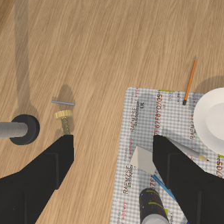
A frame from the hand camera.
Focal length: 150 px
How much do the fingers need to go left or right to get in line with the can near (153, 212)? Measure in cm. right by 7.0 cm
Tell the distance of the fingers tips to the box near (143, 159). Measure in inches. 11.0 in
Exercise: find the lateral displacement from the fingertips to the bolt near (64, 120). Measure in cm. left by 13.8 cm
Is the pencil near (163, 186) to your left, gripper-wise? no
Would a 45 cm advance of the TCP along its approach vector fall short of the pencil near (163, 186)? no
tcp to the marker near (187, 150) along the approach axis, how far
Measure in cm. 24.8 cm
